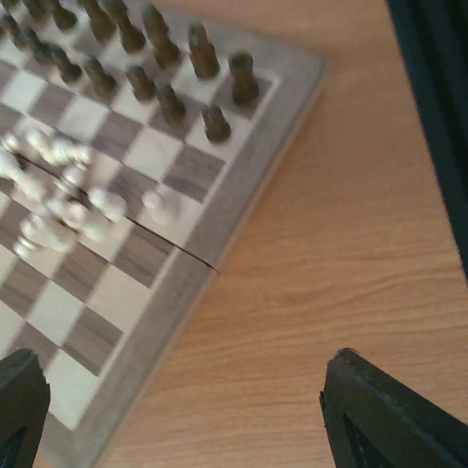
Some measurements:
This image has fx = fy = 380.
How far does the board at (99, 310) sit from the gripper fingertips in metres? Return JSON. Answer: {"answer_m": 0.147}
